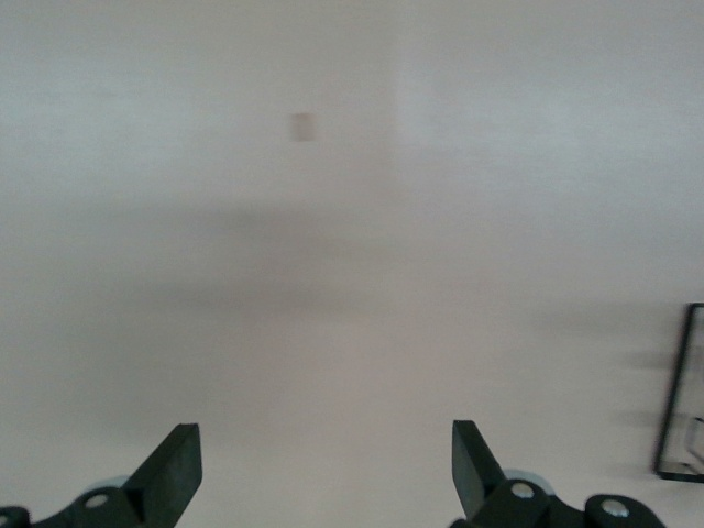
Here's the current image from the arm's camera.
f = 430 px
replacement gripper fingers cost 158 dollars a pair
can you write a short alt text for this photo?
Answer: a blurry wrist-camera view of a pale, mostly bare surface with two dark gripper fingers at the bottom and a black-framed object at the right edge.
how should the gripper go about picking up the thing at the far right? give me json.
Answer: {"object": "black-framed item, partly out of view", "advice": ["move the camera right to see all of it first", "approach slowly", "grip gently by the frame"]}
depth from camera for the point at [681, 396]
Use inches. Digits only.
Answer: 20.0
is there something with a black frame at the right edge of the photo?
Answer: yes, a black-framed object is partly in view on the right.
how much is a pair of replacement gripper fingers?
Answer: 158 dollars
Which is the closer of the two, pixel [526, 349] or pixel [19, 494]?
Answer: pixel [526, 349]
